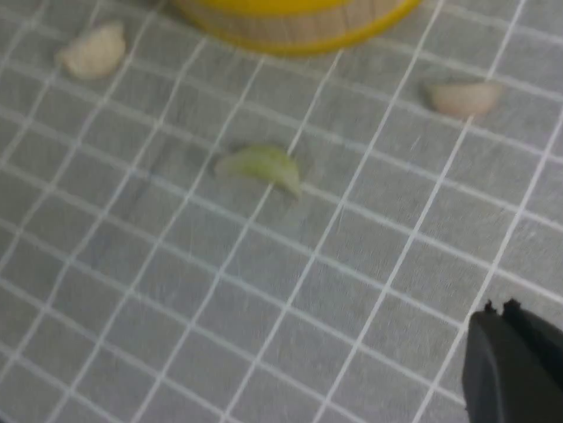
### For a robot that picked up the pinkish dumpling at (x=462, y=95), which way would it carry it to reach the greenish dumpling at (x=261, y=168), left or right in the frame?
left

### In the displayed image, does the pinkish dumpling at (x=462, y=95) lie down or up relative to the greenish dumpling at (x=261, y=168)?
up

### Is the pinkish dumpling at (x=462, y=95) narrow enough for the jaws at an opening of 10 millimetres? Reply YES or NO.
NO

